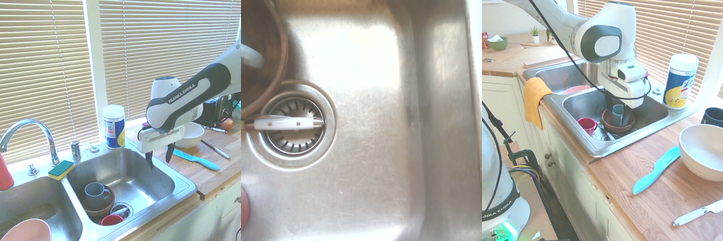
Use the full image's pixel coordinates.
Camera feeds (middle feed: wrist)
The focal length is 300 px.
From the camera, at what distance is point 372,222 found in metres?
0.355

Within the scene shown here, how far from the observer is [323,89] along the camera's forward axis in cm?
36.6

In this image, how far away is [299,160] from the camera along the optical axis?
0.357m

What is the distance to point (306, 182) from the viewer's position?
0.358 metres

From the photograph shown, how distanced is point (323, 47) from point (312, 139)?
110 millimetres

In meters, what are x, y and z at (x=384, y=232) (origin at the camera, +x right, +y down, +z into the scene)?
(0.026, 0.129, 0.353)

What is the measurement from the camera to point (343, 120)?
0.363m

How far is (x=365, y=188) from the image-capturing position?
1.173 ft

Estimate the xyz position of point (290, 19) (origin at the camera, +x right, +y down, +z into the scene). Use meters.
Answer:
(-0.085, -0.122, 0.371)

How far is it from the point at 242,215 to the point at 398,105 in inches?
8.31

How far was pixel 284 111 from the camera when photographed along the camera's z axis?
371 mm

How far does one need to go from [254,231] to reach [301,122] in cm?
13.5

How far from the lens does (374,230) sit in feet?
1.162

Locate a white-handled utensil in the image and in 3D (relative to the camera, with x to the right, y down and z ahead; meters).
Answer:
(288, 123), at (-0.082, 0.004, 0.350)

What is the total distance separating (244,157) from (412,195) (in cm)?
20.0
